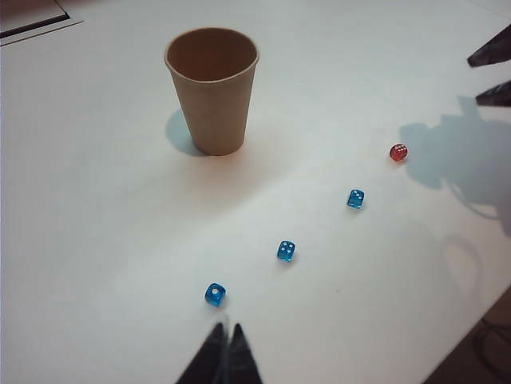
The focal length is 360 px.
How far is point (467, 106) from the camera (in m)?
0.409
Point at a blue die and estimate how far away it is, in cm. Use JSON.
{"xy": [213, 294], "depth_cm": 25.6}
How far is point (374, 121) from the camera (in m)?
0.388
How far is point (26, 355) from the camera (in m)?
0.236
